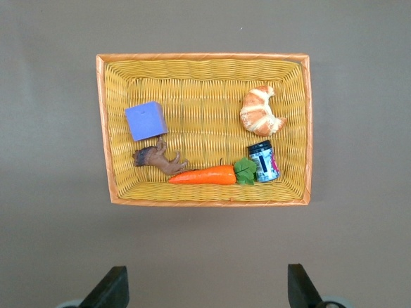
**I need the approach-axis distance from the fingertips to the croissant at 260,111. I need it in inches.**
15

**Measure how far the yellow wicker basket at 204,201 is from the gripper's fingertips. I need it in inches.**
15

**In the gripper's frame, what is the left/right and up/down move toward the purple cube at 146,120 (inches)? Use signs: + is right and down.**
(-5, -4)

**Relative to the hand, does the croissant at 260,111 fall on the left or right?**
right

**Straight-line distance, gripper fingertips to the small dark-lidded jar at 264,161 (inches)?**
15

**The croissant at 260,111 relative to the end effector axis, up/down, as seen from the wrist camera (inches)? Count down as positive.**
-5

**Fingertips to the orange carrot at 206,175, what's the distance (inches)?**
16

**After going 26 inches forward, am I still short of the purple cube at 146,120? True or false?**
false

